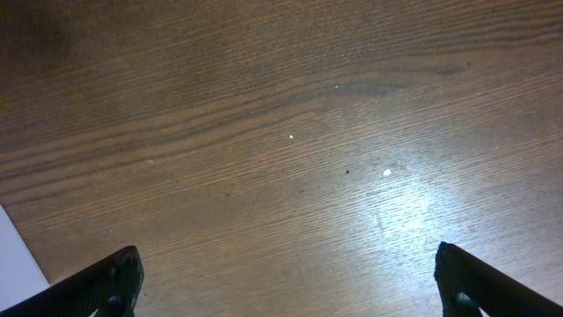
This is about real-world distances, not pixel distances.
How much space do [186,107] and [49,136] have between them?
0.093 m

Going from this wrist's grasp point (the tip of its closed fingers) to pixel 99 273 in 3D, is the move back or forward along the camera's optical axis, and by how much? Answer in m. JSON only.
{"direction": "back", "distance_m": 0.020}

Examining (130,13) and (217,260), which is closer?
(130,13)

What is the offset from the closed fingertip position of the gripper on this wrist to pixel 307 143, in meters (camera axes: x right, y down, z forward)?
(0.021, -0.045, 0.111)

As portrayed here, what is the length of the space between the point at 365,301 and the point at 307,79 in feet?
0.645

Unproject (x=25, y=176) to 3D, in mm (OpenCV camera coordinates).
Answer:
(-175, 13, 196)

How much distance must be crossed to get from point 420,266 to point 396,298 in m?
0.037

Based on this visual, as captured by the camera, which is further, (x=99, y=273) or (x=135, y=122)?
(x=135, y=122)

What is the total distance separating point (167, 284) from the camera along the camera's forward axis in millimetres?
229

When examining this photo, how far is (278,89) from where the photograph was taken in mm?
194

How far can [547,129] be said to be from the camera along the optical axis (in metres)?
0.219

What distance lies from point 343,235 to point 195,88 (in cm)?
15.8

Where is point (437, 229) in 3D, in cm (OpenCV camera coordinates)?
(13.2, 6.0, 23.6)

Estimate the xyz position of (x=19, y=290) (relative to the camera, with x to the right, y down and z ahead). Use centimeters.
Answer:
(-19.9, 10.2, 21.8)

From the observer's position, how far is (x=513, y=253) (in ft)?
0.819

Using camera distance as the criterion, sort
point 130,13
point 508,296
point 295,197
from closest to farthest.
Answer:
point 508,296
point 130,13
point 295,197

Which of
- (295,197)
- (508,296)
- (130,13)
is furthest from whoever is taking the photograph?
(295,197)

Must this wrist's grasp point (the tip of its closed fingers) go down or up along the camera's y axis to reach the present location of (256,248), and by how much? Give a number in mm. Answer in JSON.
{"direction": "down", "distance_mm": 37}

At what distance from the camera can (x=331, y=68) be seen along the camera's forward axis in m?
0.193

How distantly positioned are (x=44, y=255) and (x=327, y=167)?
8.77 inches

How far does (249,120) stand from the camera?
19.8cm

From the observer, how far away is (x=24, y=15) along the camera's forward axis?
0.557 ft

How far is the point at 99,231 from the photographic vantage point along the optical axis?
0.692 feet

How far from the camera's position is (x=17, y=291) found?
0.716 ft

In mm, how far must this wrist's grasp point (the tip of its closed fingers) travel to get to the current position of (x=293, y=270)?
152

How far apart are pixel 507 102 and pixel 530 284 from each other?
17.7cm

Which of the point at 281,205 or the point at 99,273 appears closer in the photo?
the point at 99,273
